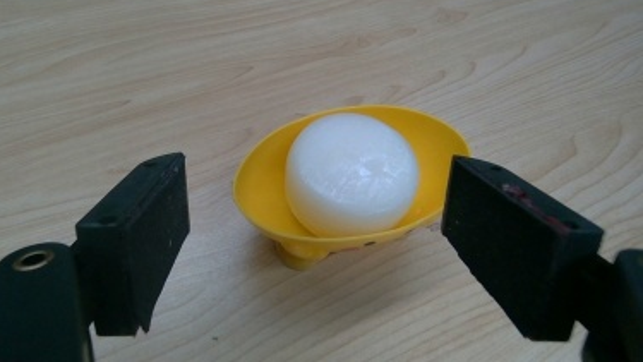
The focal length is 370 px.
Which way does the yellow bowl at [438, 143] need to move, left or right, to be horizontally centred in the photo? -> left
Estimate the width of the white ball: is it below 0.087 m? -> Yes
